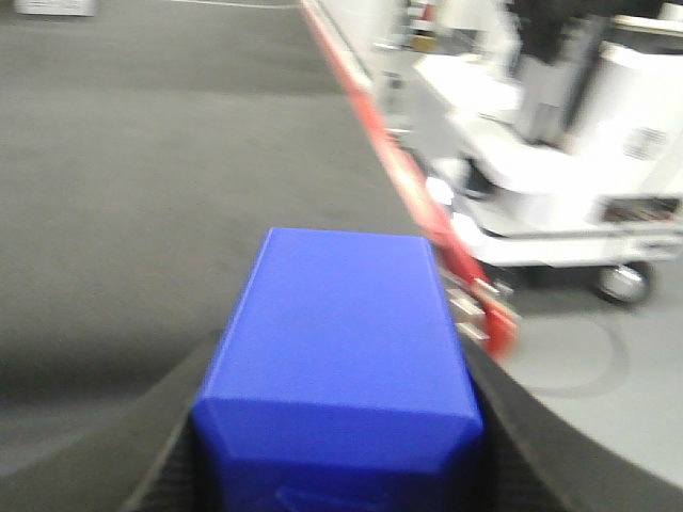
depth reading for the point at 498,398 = 8.8 centimetres.
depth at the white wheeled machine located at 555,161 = 155.9 centimetres.
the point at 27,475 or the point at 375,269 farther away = The point at 375,269.
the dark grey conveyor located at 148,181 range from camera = 63.1 centimetres.
